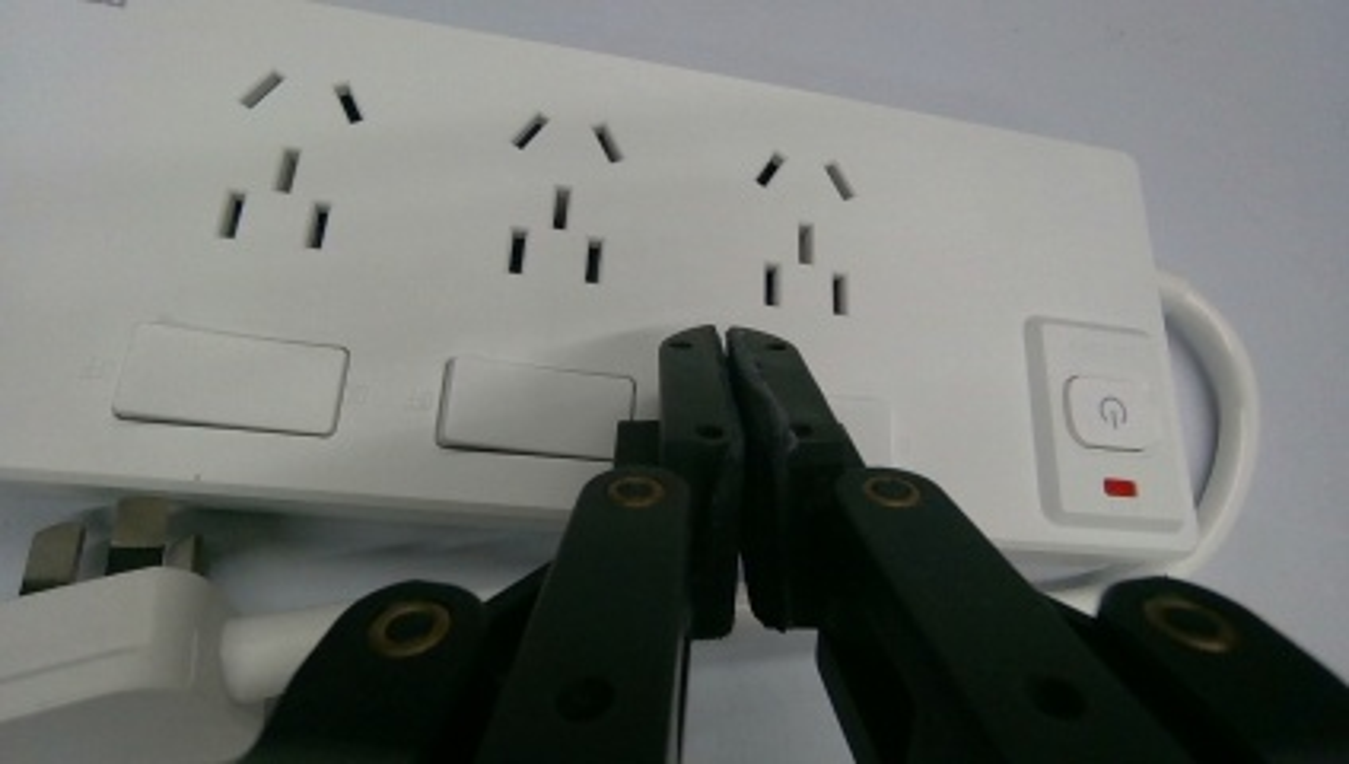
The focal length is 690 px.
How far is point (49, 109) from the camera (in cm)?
10.5
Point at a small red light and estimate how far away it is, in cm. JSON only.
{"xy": [1121, 488], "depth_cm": 12.2}
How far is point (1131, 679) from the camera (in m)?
0.06
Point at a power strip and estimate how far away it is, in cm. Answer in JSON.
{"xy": [373, 227], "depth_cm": 11.1}
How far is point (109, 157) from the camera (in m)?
0.10
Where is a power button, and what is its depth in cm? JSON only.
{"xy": [1111, 415], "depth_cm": 12.5}
